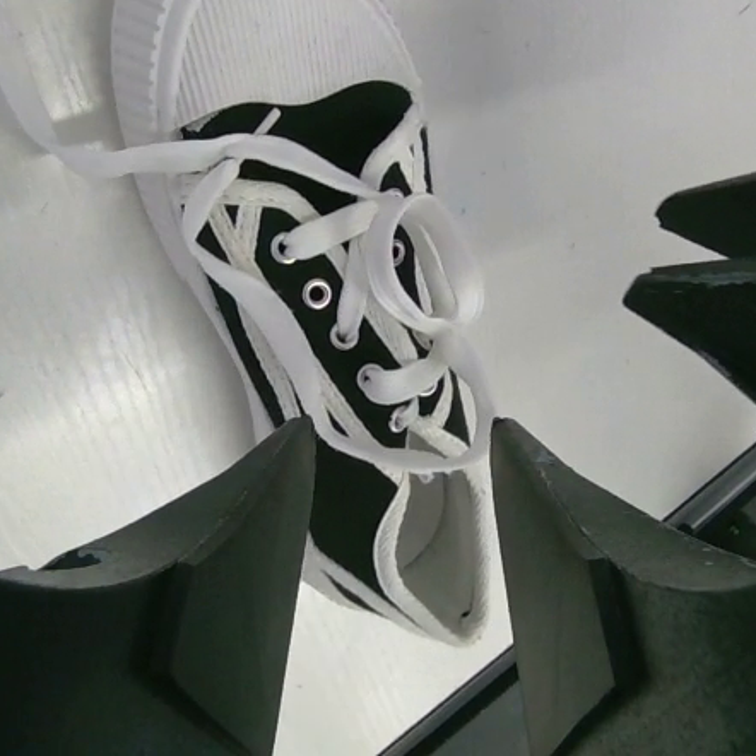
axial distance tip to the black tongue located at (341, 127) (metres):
0.094
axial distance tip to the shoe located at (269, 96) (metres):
0.086
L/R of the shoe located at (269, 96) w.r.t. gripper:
left
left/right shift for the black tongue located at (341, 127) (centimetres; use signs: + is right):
-1.8
